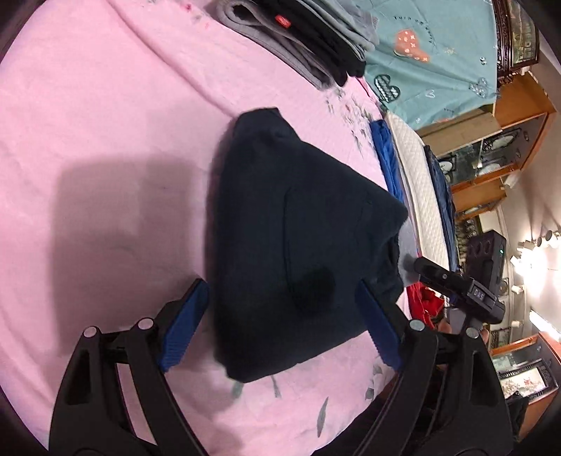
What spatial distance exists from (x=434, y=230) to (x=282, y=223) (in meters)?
0.715

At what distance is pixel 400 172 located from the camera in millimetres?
629

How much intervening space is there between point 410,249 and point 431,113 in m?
0.921

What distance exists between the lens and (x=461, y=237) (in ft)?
9.780

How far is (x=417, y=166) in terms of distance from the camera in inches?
24.30

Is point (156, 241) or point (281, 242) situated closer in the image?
point (156, 241)

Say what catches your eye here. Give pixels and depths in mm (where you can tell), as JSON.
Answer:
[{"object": "pink bedsheet", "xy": [104, 123]}, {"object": "dark navy pants", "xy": [298, 245], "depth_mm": 137}]

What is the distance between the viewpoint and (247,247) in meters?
0.121

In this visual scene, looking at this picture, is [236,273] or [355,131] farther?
[355,131]

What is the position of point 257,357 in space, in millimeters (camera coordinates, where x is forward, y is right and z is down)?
(100, -12, 73)

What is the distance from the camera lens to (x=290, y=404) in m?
0.119

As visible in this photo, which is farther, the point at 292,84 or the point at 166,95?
the point at 292,84

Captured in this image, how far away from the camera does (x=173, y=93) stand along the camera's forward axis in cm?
13.3

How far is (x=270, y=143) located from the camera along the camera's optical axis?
14.1 centimetres

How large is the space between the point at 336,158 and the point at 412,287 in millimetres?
362

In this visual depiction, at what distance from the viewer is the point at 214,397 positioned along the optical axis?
0.297 feet

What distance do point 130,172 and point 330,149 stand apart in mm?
271

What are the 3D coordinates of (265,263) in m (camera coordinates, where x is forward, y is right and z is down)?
(0.124, -0.009, 0.024)
